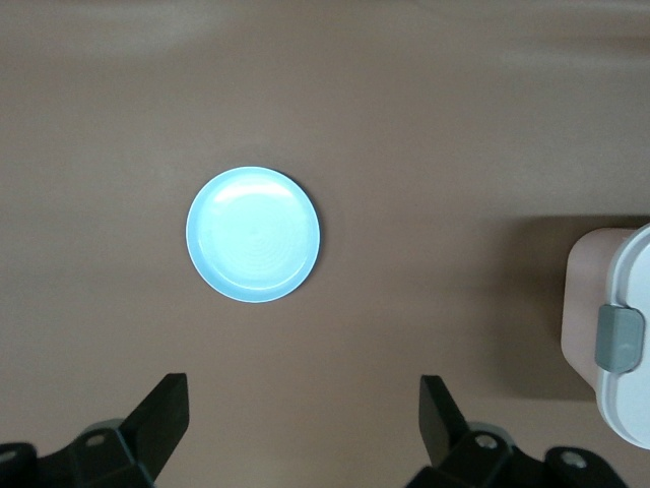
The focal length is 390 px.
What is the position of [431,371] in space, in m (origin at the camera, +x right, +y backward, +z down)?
(0.145, -0.555, 0.174)

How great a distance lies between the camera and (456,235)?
1.726 ft

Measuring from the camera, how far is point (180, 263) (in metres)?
0.56

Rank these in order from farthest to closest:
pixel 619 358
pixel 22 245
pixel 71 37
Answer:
pixel 22 245 → pixel 71 37 → pixel 619 358

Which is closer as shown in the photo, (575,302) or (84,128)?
(575,302)

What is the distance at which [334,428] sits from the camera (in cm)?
57.9

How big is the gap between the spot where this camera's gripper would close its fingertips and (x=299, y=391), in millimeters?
439

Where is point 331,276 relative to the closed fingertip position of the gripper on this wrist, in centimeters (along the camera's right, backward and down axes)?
(1.5, -38.4, -2.4)

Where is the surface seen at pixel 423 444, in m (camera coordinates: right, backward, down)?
(0.138, -0.571, 0.286)

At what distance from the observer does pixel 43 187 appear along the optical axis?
56.7 cm

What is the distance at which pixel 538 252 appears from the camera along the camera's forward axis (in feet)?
1.71

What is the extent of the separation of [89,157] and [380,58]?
0.42 meters

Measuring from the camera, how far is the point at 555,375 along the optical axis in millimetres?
541

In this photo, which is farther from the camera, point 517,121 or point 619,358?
point 517,121

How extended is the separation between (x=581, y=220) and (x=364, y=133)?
0.30 metres

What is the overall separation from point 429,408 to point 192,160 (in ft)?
1.63

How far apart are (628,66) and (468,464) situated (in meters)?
0.58

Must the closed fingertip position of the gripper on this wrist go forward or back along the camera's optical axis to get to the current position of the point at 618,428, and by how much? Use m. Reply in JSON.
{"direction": "forward", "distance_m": 0.227}

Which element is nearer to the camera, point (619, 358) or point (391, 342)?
point (619, 358)

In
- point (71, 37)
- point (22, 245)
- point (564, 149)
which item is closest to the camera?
point (564, 149)

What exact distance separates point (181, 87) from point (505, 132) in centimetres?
43.3

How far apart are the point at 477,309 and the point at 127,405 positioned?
543 mm

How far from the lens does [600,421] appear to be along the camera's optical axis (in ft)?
1.79

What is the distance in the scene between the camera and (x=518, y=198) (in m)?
0.51

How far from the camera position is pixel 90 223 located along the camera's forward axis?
0.57 meters

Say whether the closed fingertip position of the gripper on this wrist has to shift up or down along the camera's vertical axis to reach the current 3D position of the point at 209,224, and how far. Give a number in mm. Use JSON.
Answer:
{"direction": "up", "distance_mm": 96}

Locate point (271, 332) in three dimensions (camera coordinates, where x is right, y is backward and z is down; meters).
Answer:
(-0.082, -0.567, 0.122)
